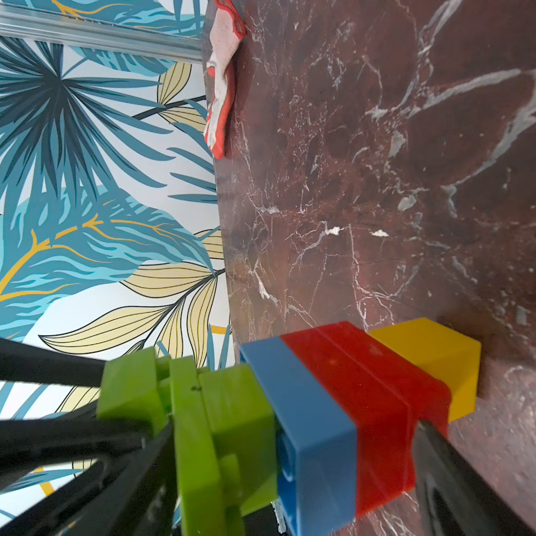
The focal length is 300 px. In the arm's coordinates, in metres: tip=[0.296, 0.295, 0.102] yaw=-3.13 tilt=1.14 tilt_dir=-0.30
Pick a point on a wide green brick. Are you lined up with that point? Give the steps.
Wide green brick: at (195, 445)
Going straight down, the gripper lands at: (298, 435)
Gap right in the picture ≈ -0.002 m
Gap up in the picture ≈ 0.006 m, ignoring height (the point only appears below the landing spot because of the viewpoint)
Picture right, in the arm's axes = (cos(yaw), sin(yaw)) = (cos(-3.13), sin(-3.13)) = (-1.000, -0.012)
Picture up, in the arm's axes = (-sin(yaw), cos(yaw)) = (0.012, -1.000)
Move = gap right · picture right + gap up · picture up = -0.002 · (-1.000, -0.012) + 0.006 · (0.012, -1.000) = (0.002, -0.006) m
Goal = tip + move = (0.296, 0.295) + (0.002, -0.006) = (0.298, 0.289) m
Distance to move = √(0.002² + (-0.006)²) = 0.006 m
Lined up (within 0.02 m)? 0.006 < 0.02, so yes
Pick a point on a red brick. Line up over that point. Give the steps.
Red brick: at (381, 417)
Going straight down, the gripper lands at: (298, 435)
Gap right in the picture ≈ 0.012 m
Gap up in the picture ≈ 0.007 m
Picture right, in the arm's axes = (cos(yaw), sin(yaw)) = (cos(-3.13), sin(-3.13)) = (-1.000, -0.012)
Picture up, in the arm's axes = (-sin(yaw), cos(yaw)) = (0.012, -1.000)
Move = gap right · picture right + gap up · picture up = 0.012 · (-1.000, -0.012) + 0.007 · (0.012, -1.000) = (-0.012, -0.007) m
Goal = tip + move = (0.296, 0.295) + (-0.012, -0.007) = (0.284, 0.288) m
Distance to move = √((-0.012)² + (-0.007)²) = 0.014 m
Lined up to begin with (within 0.02 m)? 0.014 < 0.02, so yes
